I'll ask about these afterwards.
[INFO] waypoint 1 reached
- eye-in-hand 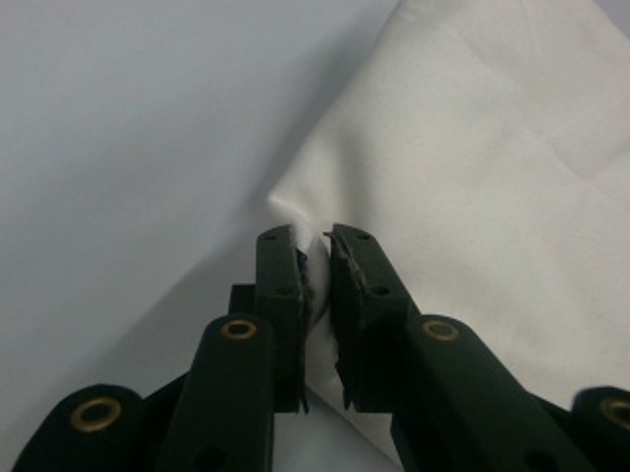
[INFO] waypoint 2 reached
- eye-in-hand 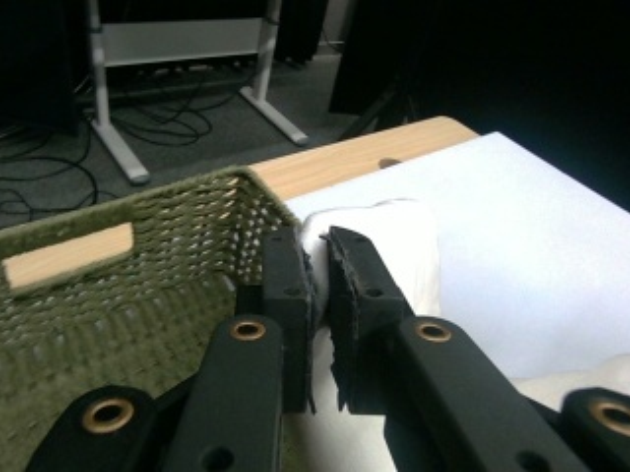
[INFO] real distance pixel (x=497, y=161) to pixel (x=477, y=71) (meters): 1.060
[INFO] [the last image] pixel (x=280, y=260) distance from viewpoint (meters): 0.094
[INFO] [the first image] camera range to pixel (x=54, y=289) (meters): 0.102
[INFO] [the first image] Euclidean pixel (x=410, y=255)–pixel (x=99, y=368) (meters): 0.076
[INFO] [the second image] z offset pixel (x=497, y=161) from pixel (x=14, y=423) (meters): 0.436
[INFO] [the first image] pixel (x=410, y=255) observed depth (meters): 0.083
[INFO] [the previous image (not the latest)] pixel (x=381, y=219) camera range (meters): 0.082
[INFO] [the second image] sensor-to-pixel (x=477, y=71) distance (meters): 1.590
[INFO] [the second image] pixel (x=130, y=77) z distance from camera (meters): 1.908
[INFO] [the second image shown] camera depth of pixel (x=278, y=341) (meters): 0.068
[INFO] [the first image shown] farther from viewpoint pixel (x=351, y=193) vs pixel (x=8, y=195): pixel (x=8, y=195)
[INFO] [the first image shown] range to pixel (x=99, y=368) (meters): 0.097
